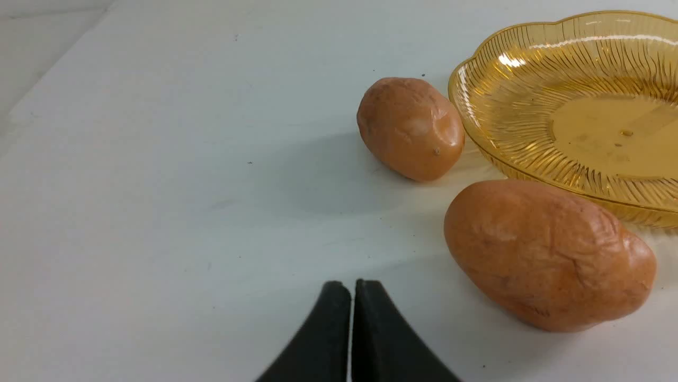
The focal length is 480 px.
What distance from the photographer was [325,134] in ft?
1.268

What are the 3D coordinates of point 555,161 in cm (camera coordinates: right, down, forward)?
(14.5, -2.4, 32.6)

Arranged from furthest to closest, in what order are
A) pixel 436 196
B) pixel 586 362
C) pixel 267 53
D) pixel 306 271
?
pixel 267 53 > pixel 436 196 > pixel 306 271 > pixel 586 362

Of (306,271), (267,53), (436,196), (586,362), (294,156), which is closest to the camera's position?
(586,362)

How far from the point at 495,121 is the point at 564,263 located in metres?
0.178

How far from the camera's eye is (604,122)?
358 millimetres

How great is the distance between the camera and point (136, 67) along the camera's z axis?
0.507 metres

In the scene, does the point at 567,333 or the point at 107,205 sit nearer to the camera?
the point at 567,333

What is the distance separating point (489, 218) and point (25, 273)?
0.282 metres

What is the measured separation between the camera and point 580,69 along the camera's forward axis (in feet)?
1.307

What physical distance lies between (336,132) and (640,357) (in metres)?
0.250

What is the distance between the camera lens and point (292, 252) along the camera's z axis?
29.6cm

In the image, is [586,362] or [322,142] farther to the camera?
[322,142]

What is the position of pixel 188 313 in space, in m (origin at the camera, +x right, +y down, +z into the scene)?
(-0.086, 0.066, 0.269)

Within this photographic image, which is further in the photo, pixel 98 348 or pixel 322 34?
pixel 322 34

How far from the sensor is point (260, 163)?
36.6 centimetres

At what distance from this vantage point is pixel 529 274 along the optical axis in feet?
0.686

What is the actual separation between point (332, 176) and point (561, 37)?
233 mm

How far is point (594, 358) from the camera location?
0.231 metres

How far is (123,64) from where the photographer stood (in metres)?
0.514

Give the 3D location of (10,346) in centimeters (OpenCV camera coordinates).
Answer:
(-18.2, 8.2, 26.3)

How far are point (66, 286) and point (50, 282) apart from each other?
0.012 m

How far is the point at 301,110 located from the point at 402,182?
13.0 centimetres
